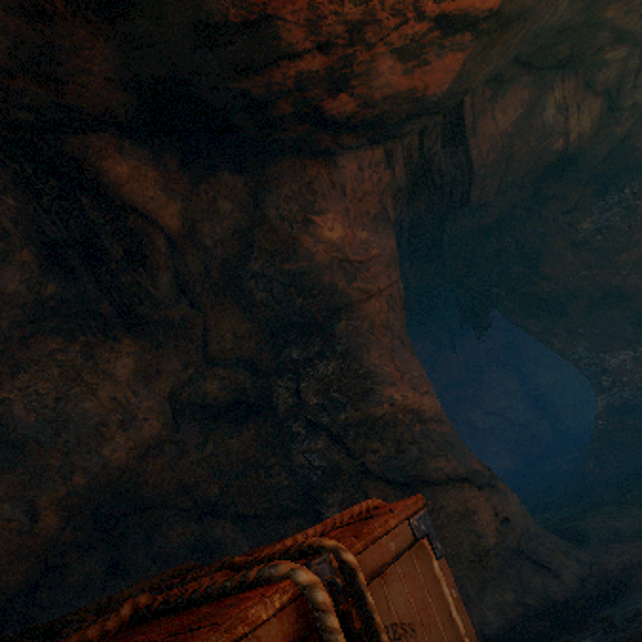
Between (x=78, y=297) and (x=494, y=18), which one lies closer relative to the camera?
(x=494, y=18)

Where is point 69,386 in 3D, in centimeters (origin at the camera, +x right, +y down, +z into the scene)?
(-229, 61, 534)

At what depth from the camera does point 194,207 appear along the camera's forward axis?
5.94 meters

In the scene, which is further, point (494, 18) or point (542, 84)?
point (542, 84)

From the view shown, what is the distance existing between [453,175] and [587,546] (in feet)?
14.8

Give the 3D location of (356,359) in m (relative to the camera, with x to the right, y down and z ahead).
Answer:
(0.34, 0.42, 6.25)

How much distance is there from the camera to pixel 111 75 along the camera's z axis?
4.47 m

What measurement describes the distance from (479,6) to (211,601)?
4.79 meters

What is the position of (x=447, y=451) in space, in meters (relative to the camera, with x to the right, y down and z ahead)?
(1.27, 1.35, 6.19)

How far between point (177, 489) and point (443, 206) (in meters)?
5.00

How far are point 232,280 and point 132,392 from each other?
163cm

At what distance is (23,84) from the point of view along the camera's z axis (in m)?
4.26

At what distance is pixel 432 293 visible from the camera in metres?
15.2

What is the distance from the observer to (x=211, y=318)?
6.45 metres

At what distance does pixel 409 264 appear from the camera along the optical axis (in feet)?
38.8

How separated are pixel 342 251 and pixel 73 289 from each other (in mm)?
2705

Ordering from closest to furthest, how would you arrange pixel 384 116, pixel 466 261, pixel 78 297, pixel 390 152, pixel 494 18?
1. pixel 494 18
2. pixel 78 297
3. pixel 384 116
4. pixel 390 152
5. pixel 466 261

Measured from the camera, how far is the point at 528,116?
7586 millimetres

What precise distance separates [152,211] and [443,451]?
366 centimetres

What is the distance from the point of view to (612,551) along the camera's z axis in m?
6.53

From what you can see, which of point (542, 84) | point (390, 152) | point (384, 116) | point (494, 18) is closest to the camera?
point (494, 18)

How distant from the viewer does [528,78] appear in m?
7.30

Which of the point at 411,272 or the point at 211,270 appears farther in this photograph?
the point at 411,272
